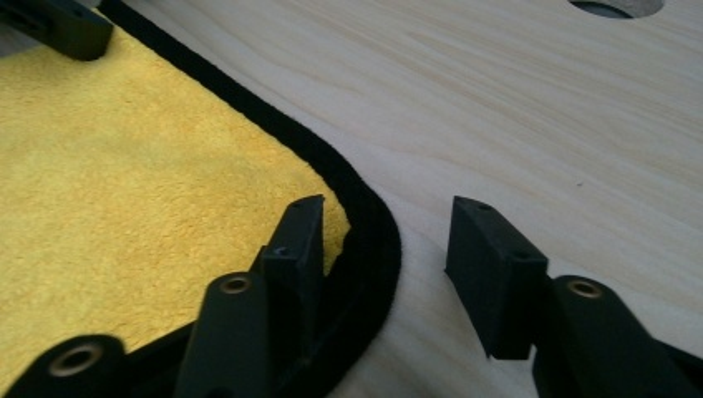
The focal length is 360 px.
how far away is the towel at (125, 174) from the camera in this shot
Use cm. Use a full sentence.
The estimated depth of the towel at (125, 174) from the camera is 12.5 cm.
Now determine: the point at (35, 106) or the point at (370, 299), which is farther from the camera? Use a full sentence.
Looking at the point at (35, 106) and the point at (370, 299), the one further back is the point at (35, 106).
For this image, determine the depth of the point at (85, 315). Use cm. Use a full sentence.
The camera sees the point at (85, 315) at a depth of 10.2 cm.
